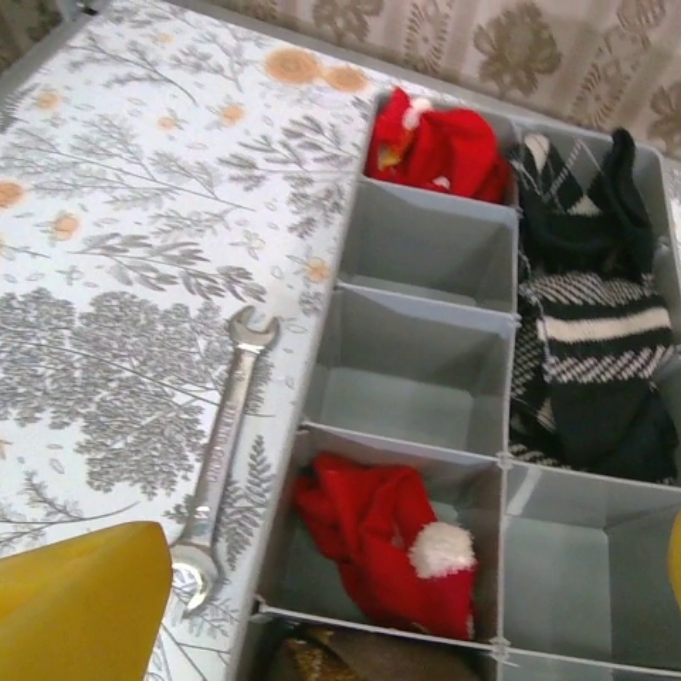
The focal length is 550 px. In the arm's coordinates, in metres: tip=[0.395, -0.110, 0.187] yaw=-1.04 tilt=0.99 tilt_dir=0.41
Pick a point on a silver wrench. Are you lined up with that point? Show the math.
Silver wrench: at (192, 549)
Going straight down, the gripper lands at: (348, 615)
Offset right in the image ~ -0.070 m
Offset up in the image ~ 0.026 m
Image right, in the arm's axes = (cos(yaw), sin(yaw)) = (cos(-1.04), sin(-1.04)) = (0.506, -0.862)
Image up, in the arm's axes = (-sin(yaw), cos(yaw)) = (0.862, 0.506)
Move = offset right * image right + offset up * image up = -0.070 * (0.506, -0.862) + 0.026 * (0.862, 0.506) = (-0.013, 0.073) m
Goal = tip + move = (0.395, -0.110) + (-0.013, 0.073) = (0.382, -0.037) m
Distance to move = sqrt((-0.013)**2 + 0.073**2) = 0.074 m
Lined up (within 0.02 m)? 0.074 >= 0.02, so no
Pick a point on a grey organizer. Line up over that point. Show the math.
Grey organizer: at (412, 369)
Going straight down, the gripper lands at: (348, 615)
Offset right in the image ~ 0.025 m
Offset up in the image ~ 0.110 m
Image right, in the arm's axes = (cos(yaw), sin(yaw)) = (cos(-1.04), sin(-1.04)) = (0.506, -0.862)
Image up, in the arm's axes = (-sin(yaw), cos(yaw)) = (0.862, 0.506)
Move = offset right * image right + offset up * image up = 0.025 * (0.506, -0.862) + 0.110 * (0.862, 0.506) = (0.107, 0.034) m
Goal = tip + move = (0.395, -0.110) + (0.107, 0.034) = (0.502, -0.076) m
Distance to move = sqrt(0.107**2 + 0.034**2) = 0.112 m
Lined up before the move (within 0.02 m)? 0.112 >= 0.02, so no
